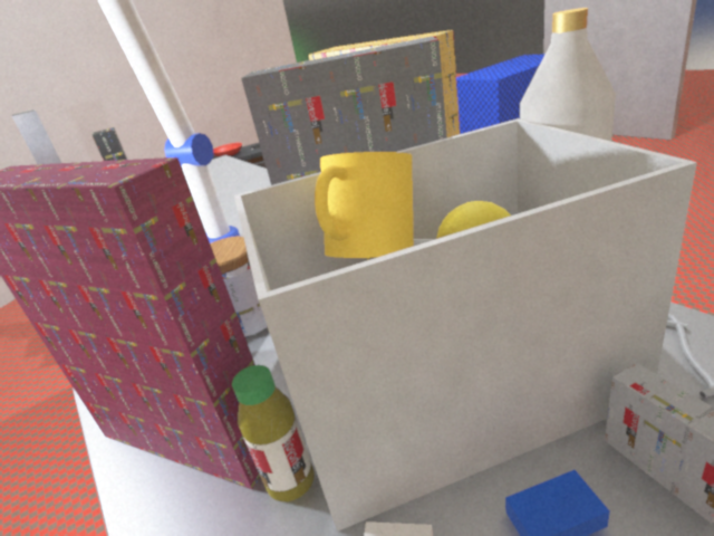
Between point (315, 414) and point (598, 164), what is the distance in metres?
0.305

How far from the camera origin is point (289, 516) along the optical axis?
379 mm

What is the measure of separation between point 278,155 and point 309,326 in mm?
303

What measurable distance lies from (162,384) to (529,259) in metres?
0.298

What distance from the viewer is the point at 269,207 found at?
435mm

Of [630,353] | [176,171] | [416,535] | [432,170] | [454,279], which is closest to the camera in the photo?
[454,279]

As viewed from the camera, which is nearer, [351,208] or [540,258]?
[540,258]

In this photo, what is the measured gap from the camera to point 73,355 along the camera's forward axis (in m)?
0.420

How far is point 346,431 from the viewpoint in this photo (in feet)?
1.041

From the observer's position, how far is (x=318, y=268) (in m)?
0.478

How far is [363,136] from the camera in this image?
0.510 meters

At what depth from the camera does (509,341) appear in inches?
12.89

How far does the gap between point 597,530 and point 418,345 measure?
189mm

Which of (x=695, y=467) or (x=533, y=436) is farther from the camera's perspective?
(x=533, y=436)

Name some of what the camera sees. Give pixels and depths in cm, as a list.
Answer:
- bottle (272, 434): 35.3 cm
- mug (365, 203): 36.8 cm
- block (558, 508): 32.7 cm
- box (131, 305): 33.1 cm

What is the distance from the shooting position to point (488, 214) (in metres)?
0.345

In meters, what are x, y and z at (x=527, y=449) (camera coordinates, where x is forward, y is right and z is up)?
(0.390, 0.144, -0.153)

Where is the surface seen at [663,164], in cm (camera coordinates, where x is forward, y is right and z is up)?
(32.7, 21.7, 7.3)
